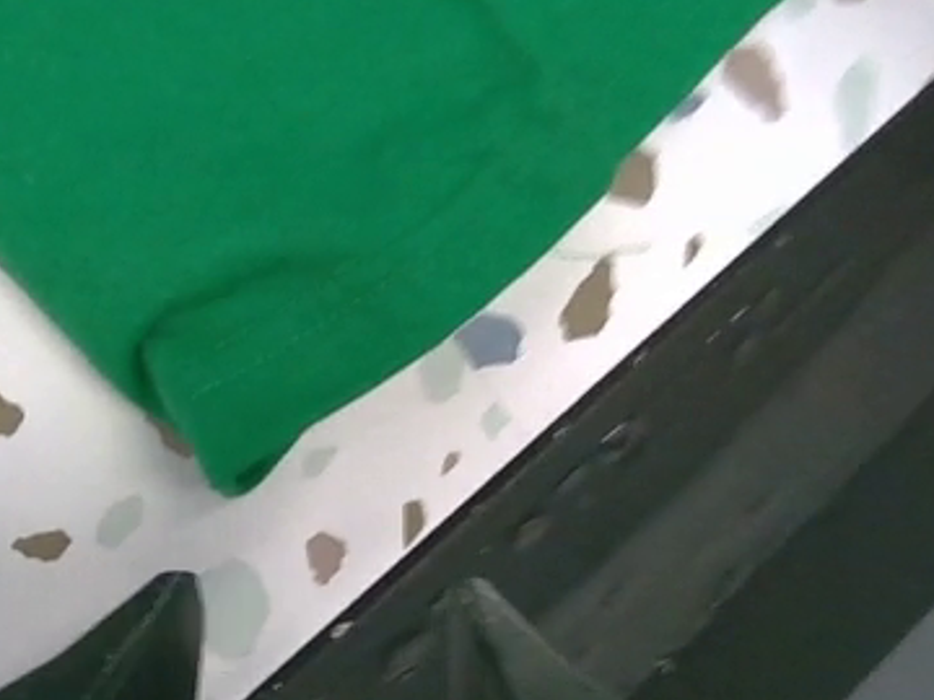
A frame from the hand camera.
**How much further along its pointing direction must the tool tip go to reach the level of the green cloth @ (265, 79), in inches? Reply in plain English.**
The along-axis distance from the fingertips to the green cloth @ (265, 79) works out to 4 inches.

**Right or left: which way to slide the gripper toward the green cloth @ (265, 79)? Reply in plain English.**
Relative to the gripper, the green cloth @ (265, 79) is on the left.

